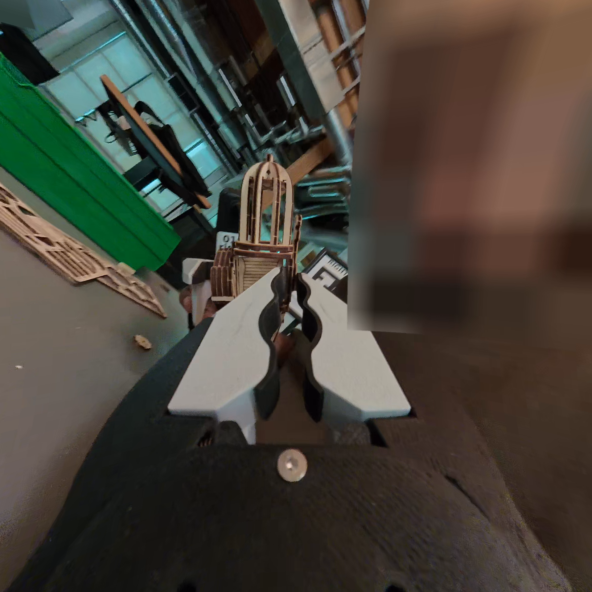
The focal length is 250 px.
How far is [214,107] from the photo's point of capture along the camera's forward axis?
14.623 ft

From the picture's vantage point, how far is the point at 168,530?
4.2cm

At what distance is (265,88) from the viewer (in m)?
3.714

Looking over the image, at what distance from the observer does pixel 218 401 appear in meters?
0.066

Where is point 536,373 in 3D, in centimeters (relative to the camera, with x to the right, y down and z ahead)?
(20.5, 6.6, 21.1)

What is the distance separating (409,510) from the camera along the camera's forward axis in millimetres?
44

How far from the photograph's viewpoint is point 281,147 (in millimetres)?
4012

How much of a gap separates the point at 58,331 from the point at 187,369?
17.3cm

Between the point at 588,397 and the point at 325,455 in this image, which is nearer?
the point at 325,455

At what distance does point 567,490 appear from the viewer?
0.162 meters

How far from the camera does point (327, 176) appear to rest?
290.8cm

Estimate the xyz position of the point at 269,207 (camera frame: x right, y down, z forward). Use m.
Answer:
(-0.169, -0.552, 1.557)

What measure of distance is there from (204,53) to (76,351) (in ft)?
16.829

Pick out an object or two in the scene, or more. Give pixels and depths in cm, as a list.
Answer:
- grey table (64, 368): 15.7 cm
- wood chip (142, 341): 26.2 cm
- green bin (73, 179): 35.8 cm
- thin wooden strip (296, 243): 15.1 cm
- punched-out wooden sheet (73, 253): 28.7 cm

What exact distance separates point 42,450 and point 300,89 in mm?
3176

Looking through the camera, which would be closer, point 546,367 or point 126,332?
point 546,367

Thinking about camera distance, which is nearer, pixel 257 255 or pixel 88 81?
pixel 257 255

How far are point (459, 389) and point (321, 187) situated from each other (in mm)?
3304
